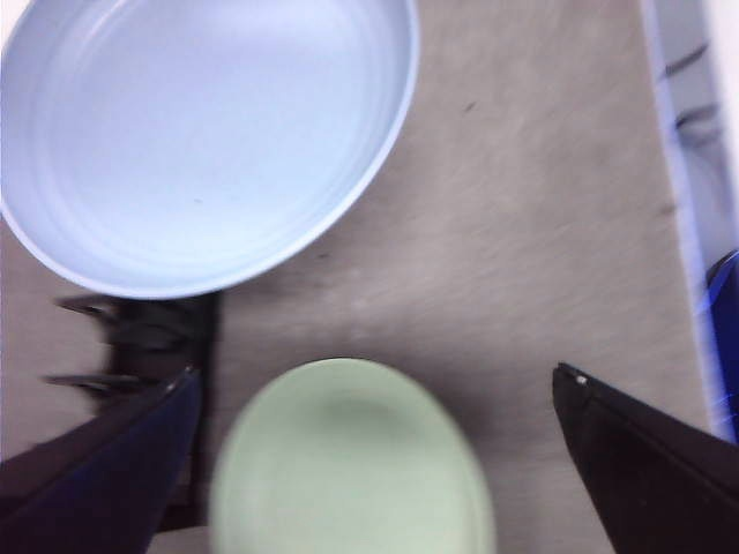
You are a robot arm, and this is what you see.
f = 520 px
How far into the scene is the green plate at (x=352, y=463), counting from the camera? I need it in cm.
36.7

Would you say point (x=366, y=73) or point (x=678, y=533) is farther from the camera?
point (x=366, y=73)

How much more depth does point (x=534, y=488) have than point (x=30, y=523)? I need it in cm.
24.1

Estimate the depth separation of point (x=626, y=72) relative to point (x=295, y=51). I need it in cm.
8.4

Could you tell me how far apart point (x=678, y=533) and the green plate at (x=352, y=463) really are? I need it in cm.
30.0

